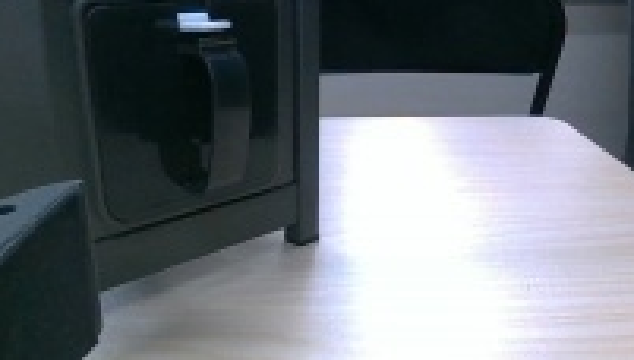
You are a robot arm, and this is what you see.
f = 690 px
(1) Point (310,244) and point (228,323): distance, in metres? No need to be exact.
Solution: I'd say 0.08 metres.
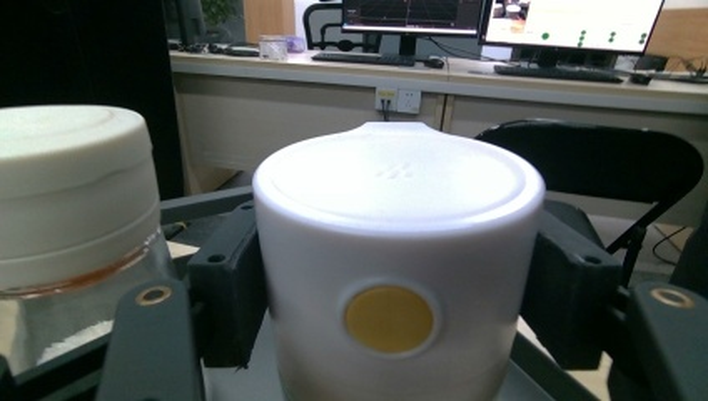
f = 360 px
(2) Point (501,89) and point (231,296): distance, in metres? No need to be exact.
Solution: I'd say 1.43 metres.
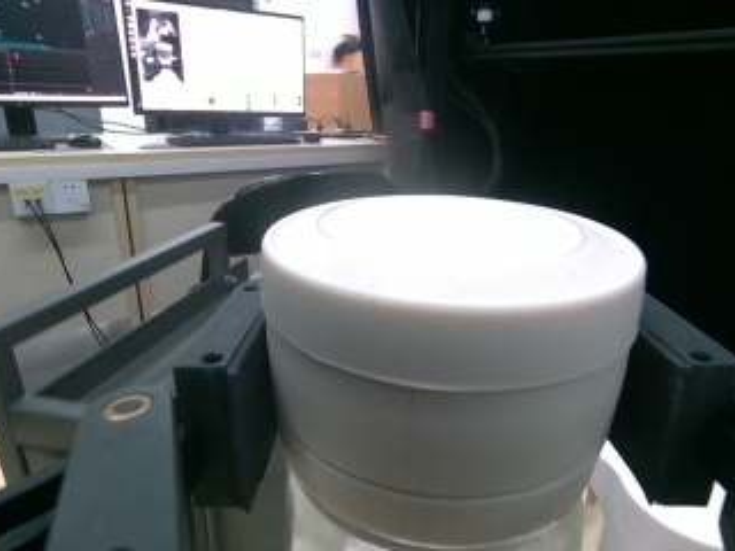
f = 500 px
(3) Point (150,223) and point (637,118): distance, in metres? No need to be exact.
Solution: I'd say 1.40 metres.
